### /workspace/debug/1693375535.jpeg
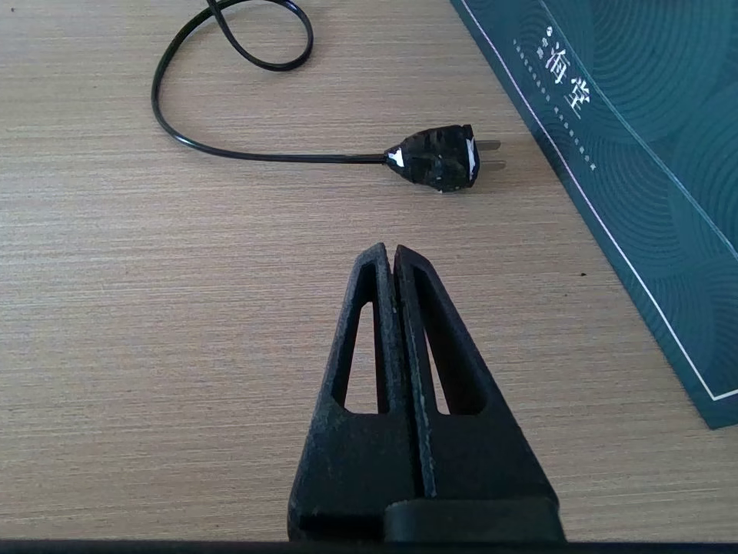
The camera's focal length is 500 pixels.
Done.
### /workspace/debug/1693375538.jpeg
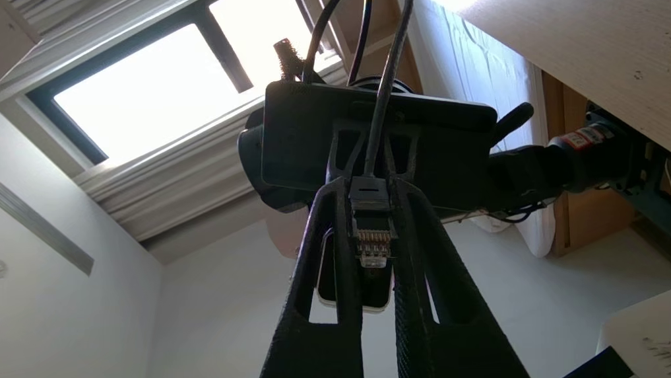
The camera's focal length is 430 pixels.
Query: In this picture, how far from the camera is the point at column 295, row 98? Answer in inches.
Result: 8.2
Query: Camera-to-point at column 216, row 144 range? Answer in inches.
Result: 105.0
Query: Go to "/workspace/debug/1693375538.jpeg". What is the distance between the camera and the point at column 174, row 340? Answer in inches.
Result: 97.2
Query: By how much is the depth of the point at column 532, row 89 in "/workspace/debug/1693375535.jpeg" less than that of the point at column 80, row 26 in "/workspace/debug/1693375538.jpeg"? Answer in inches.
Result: 71.5
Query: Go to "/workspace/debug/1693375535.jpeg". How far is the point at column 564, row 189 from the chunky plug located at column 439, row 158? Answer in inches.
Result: 3.2
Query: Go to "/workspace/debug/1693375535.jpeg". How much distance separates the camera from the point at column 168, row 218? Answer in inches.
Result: 9.8
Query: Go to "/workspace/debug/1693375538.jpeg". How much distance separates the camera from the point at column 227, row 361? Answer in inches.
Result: 88.8
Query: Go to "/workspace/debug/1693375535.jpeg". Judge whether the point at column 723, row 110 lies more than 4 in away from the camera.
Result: Yes
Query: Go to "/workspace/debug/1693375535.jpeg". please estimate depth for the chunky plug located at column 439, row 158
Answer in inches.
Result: 10.1
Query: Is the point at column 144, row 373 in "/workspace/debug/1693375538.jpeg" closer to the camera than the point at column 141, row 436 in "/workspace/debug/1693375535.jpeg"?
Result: No
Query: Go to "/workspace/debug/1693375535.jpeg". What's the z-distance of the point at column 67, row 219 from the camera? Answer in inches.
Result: 9.6
